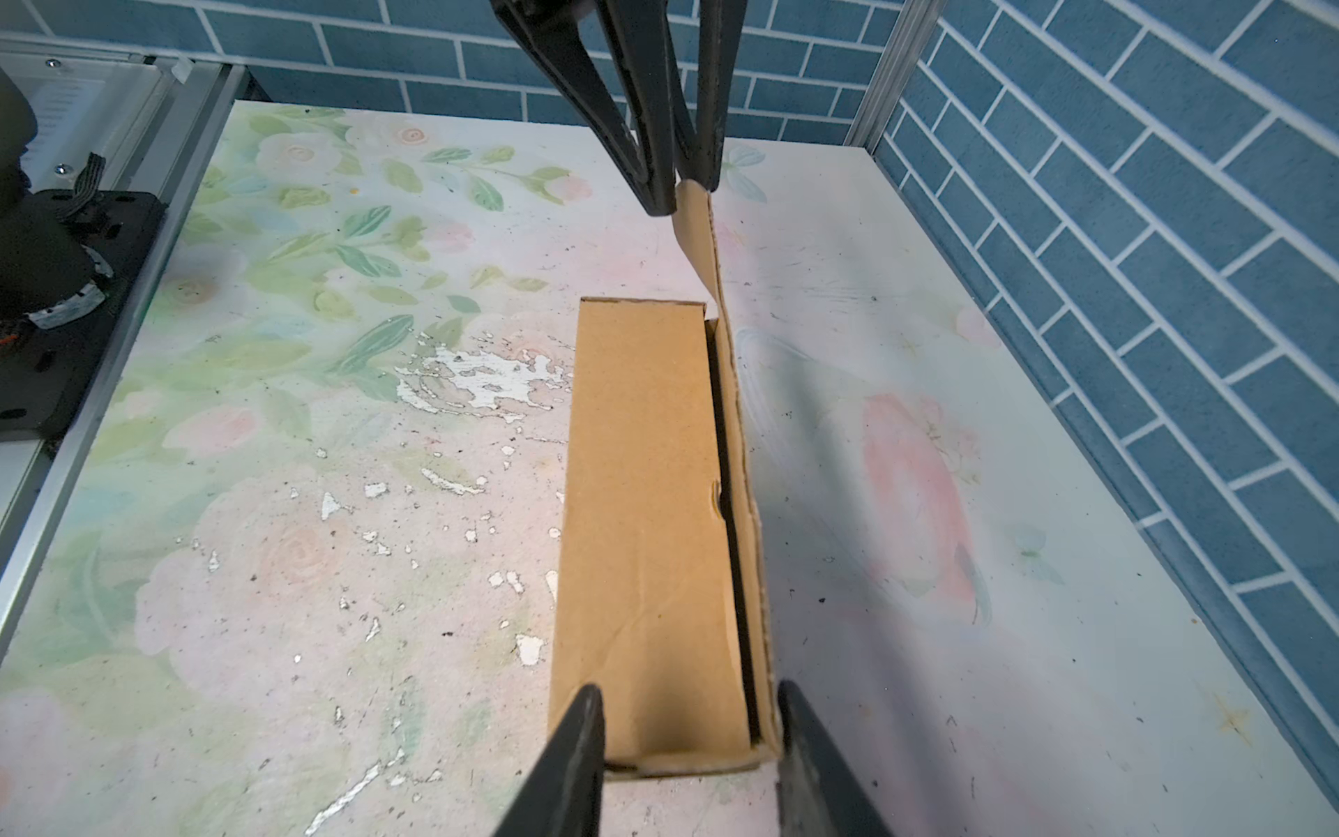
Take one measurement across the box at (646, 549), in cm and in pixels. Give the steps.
True size ~ 14.1 cm
Edges: (620, 299), (670, 774)
Size in the image = sqrt((670 - 620)**2 + (774 - 299)**2) = 478 px
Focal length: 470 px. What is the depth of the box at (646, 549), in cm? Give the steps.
Distance from the camera = focal length * true size / size in the image = 470 * 14.1 / 478 = 13.9 cm
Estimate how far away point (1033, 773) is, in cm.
27.8
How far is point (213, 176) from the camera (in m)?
0.39
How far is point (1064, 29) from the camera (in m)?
0.44
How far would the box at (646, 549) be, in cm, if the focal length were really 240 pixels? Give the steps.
Distance from the camera = focal length * true size / size in the image = 240 * 14.1 / 478 = 7.1 cm
